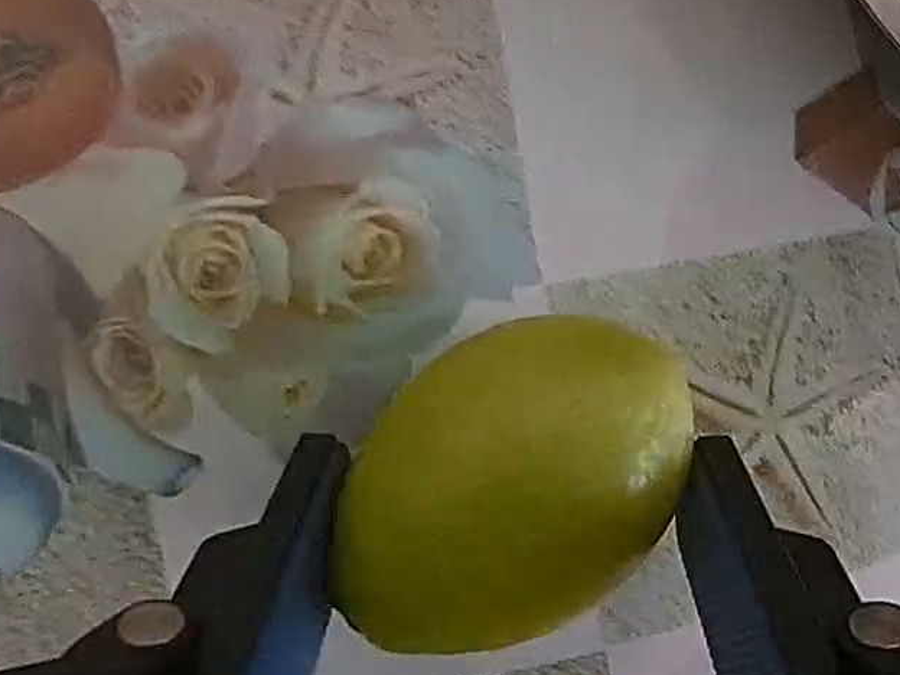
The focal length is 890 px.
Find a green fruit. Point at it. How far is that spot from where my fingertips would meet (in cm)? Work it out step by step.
Where the fingertips would meet: at (502, 451), depth: about 13.1 cm
Green fruit: at (508, 485), depth: about 10.1 cm
Forward = object depth - fingertip depth = 10.1 - 13.1 = -3.0 cm
Right of the fingertips: about 0.1 cm
Down from the fingertips: about -0.4 cm
Distance = sqrt(forward^2 + right^2 + down^2) = sqrt((-3.0)^2 + 0.1^2 + (-0.4)^2) = 3.0 cm
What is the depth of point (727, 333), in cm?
14.5
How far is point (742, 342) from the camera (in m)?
0.145
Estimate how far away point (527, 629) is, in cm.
10.7
